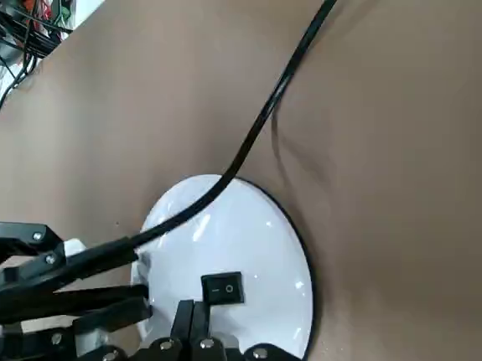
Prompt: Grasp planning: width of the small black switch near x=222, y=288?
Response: Best guess: 0.016m.

